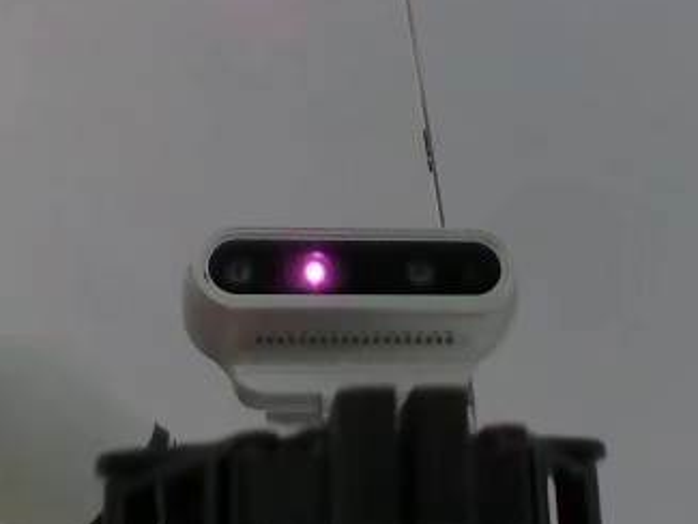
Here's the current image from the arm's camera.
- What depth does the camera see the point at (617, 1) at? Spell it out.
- Seventy-seven centimetres
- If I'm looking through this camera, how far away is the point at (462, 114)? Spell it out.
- Seventy-seven centimetres
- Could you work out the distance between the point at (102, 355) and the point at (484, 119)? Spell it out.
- Twenty-seven centimetres
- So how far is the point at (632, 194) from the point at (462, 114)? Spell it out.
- Twelve centimetres
